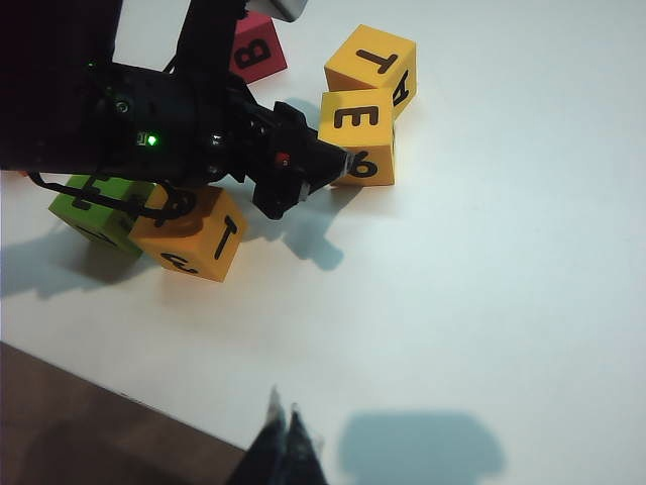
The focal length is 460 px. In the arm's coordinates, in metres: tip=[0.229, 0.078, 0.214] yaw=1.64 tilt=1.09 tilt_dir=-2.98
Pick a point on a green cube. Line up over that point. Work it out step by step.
Green cube: pixel (106, 226)
Going straight down, the gripper lands at: (371, 478)
Error right in the image: about -0.172 m
Error up in the image: about 0.148 m
Image right, in the arm's axes = (cos(yaw), sin(yaw)) = (cos(1.64), sin(1.64)) = (-0.069, 0.998)
Image up, in the arm's axes = (-sin(yaw), cos(yaw)) = (-0.998, -0.069)
Move = error right * image right + error up * image up = -0.172 * (-0.069, 0.998) + 0.148 * (-0.998, -0.069) = (-0.136, -0.182) m
Goal = tip + move = (0.229, 0.078) + (-0.136, -0.182) = (0.093, -0.104) m
Length of the move = sqrt((-0.136)^2 + (-0.182)^2) = 0.227 m
Lined up to begin with (within 0.02 m)? 0.227 >= 0.02, so no
